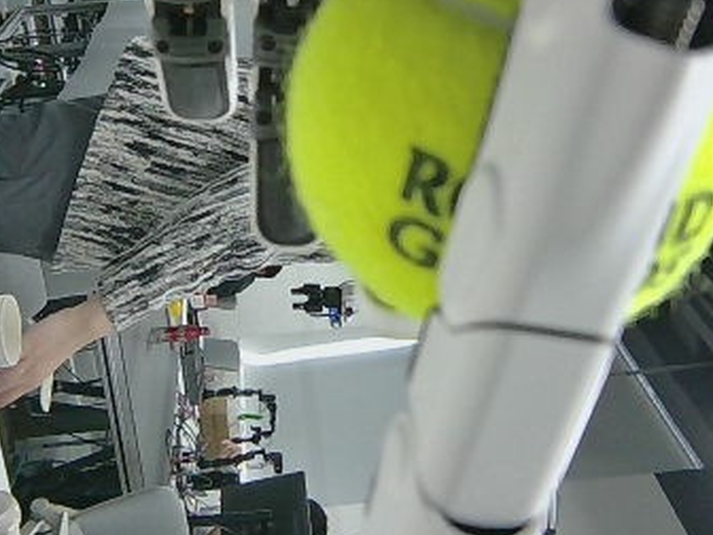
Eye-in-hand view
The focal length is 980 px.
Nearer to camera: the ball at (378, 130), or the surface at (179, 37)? ball at (378, 130)
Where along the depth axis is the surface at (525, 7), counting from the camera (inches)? 3.1
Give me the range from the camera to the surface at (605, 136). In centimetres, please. 7.8
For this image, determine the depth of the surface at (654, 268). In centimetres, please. 10.6
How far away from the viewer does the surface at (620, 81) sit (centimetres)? 7.5
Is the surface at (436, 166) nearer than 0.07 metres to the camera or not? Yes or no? no
